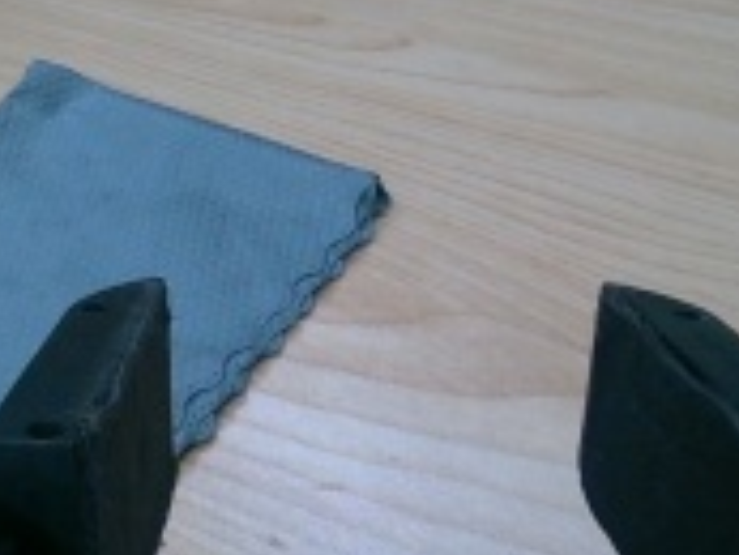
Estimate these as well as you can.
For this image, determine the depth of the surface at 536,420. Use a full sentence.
The surface at 536,420 sits 7.6 inches from the camera.

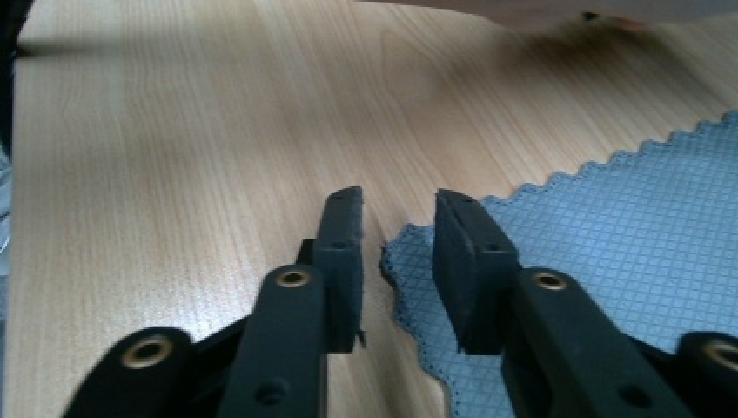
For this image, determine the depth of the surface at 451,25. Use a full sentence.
The surface at 451,25 sits 6.4 inches from the camera.

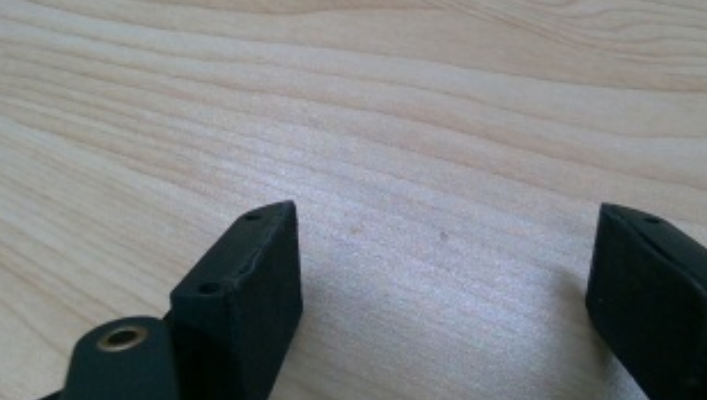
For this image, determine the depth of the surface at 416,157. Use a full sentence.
The surface at 416,157 sits 4.9 inches from the camera.

